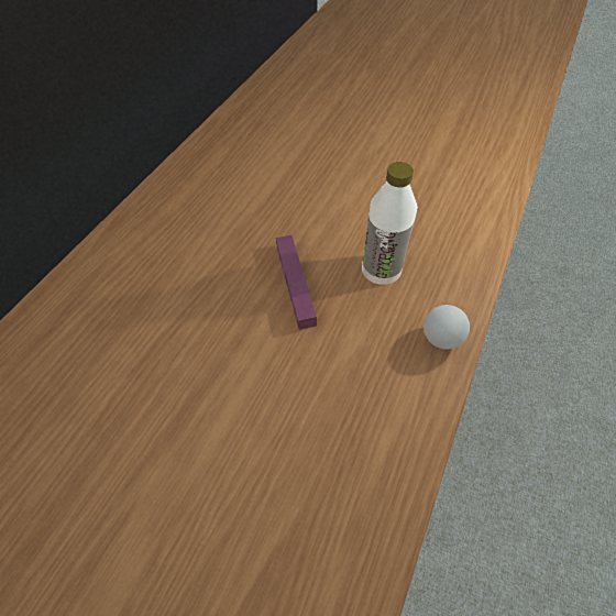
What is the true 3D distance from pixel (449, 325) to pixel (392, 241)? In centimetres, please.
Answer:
12.8 centimetres
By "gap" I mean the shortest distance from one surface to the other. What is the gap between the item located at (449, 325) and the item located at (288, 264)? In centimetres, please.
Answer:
13.9 centimetres
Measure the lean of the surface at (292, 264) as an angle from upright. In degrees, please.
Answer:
90°
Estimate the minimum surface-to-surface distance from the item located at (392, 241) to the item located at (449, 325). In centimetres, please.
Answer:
8.1 centimetres
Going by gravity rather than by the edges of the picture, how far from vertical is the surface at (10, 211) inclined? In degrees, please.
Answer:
0°
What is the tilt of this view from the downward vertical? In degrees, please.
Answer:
35°
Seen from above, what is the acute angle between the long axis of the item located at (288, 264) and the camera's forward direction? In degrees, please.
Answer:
13°
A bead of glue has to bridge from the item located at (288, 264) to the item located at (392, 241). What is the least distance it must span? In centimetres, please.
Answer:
8.9 centimetres
